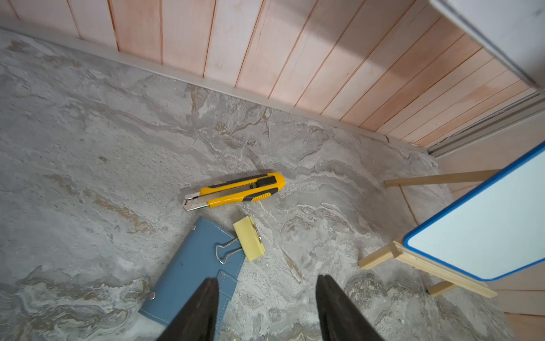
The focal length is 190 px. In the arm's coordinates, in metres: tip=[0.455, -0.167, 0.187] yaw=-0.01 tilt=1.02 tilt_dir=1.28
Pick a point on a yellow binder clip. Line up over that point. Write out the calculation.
Yellow binder clip: at (249, 239)
Spot straight below the gripper: (210, 283)
Gap right in the image ≈ 0.040 m
Gap up in the image ≈ 0.047 m
Image right, in the arm's axes = (cos(yaw), sin(yaw)) = (cos(-0.01), sin(-0.01)) = (1.000, -0.010)
Image up, in the arm's axes = (-sin(yaw), cos(yaw)) = (0.010, 1.000)
Move = gap right × image right + gap up × image up = 0.040 × (1.000, -0.010) + 0.047 × (0.010, 1.000) = (0.040, 0.047) m
New position = tip + move = (0.455, -0.167) + (0.040, 0.047) = (0.495, -0.120) m
Distance to move = √(0.040² + 0.047²) = 0.062 m
Lined up before the move (within 0.02 m)? 0.062 ≥ 0.02, so no
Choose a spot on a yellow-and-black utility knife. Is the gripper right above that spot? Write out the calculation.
Yellow-and-black utility knife: at (238, 189)
Spot straight below the gripper: (210, 283)
Gap right in the image ≈ 0.022 m
Gap up in the image ≈ 0.111 m
Image right, in the arm's axes = (cos(yaw), sin(yaw)) = (cos(-0.01), sin(-0.01)) = (1.000, -0.010)
Image up, in the arm's axes = (-sin(yaw), cos(yaw)) = (0.010, 1.000)
Move = gap right × image right + gap up × image up = 0.022 × (1.000, -0.010) + 0.111 × (0.010, 1.000) = (0.023, 0.111) m
New position = tip + move = (0.455, -0.167) + (0.023, 0.111) = (0.478, -0.056) m
Distance to move = √(0.023² + 0.111²) = 0.113 m
Lined up (within 0.02 m)? 0.113 ≥ 0.02, so no
